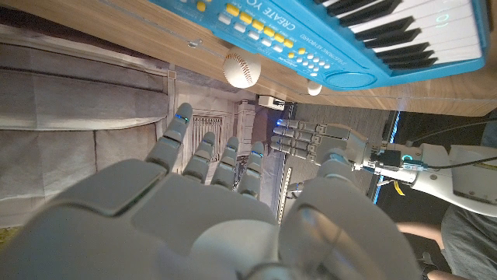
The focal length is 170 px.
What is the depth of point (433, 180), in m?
0.23
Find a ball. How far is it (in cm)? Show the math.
Pixel: (242, 61)
Opposite edges: (224, 61), (259, 76)
Size in pixels = sqrt((259 - 224)^2 + (76 - 61)^2) = 38 px
Actual size: about 6.5 cm
Distance = focal length * actual size / size in pixels = 170 * 6.5 / 38 = 29.1 cm
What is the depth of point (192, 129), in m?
0.67
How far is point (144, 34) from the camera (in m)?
0.36
